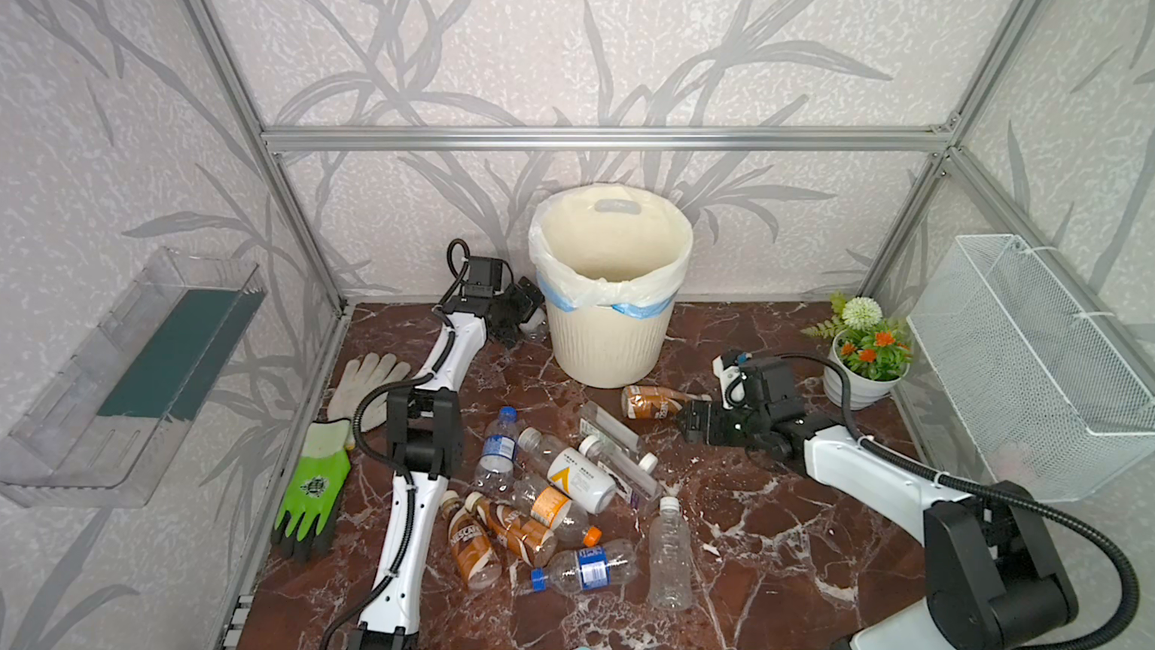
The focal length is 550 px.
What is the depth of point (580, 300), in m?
0.877
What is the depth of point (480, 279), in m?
0.963
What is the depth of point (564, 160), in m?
1.029
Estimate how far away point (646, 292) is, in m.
0.856
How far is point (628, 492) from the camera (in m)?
0.902
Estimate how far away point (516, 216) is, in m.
1.127
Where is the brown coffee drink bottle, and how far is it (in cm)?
(638, 401), 100.1 cm
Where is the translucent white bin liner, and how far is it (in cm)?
(635, 244), 106.7 cm
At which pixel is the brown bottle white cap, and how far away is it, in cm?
(471, 542), 84.2 cm
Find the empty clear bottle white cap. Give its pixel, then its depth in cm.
(669, 523), 89.1 cm
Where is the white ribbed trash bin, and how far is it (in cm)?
(610, 277), 85.7 cm
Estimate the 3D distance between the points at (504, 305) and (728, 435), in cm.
46.5
